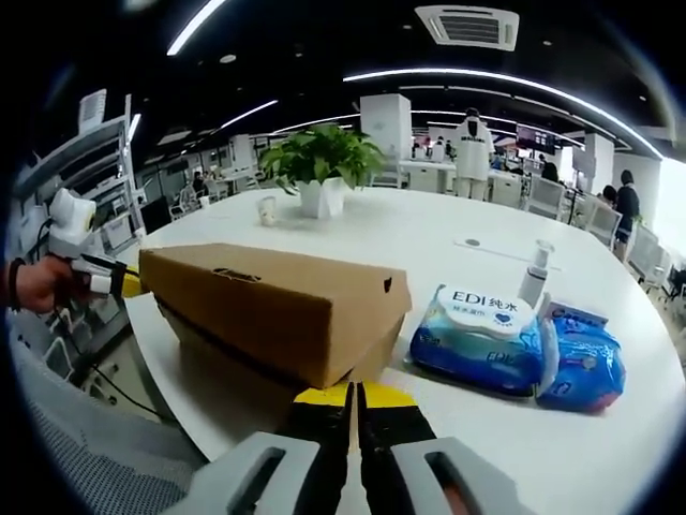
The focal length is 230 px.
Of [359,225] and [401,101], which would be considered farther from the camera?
[401,101]

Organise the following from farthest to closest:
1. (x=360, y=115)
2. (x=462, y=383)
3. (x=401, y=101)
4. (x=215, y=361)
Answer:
(x=360, y=115)
(x=401, y=101)
(x=215, y=361)
(x=462, y=383)

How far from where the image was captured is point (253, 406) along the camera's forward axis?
0.188 m

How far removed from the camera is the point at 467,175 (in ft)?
7.297

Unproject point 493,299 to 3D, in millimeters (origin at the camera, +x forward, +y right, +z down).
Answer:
(208, 147, 24)

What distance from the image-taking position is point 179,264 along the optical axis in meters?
0.134

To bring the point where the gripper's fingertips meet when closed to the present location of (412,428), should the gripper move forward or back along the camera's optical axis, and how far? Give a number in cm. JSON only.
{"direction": "back", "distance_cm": 6.3}

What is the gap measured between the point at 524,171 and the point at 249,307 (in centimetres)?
360.3

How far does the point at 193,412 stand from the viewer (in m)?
0.168

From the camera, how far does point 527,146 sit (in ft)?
6.703

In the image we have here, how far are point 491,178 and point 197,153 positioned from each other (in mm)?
6484

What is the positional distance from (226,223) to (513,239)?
1.006 meters

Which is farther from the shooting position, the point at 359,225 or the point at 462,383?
the point at 359,225

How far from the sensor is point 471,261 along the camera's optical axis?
0.421m

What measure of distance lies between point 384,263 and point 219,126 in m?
6.179

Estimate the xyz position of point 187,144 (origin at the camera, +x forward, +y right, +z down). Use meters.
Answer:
(3.845, -4.312, -3.413)

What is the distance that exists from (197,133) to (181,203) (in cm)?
207.5

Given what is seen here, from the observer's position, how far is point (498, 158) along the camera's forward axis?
403.9 cm

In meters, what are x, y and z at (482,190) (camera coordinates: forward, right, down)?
(2.291, 1.547, -1.052)

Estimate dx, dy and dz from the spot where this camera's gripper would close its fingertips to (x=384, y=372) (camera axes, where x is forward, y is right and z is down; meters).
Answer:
(0.095, 0.019, 0.045)

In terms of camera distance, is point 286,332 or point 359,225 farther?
point 359,225

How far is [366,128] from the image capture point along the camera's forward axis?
458.0cm

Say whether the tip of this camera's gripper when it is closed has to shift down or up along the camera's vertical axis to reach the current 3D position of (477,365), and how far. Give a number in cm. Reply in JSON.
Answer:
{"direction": "down", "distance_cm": 2.9}

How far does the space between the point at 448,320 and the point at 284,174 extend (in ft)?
2.129

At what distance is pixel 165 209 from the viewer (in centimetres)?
176.9

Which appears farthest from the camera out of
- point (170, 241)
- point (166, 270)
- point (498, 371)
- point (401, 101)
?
point (401, 101)

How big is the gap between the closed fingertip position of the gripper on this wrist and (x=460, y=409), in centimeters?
12.4
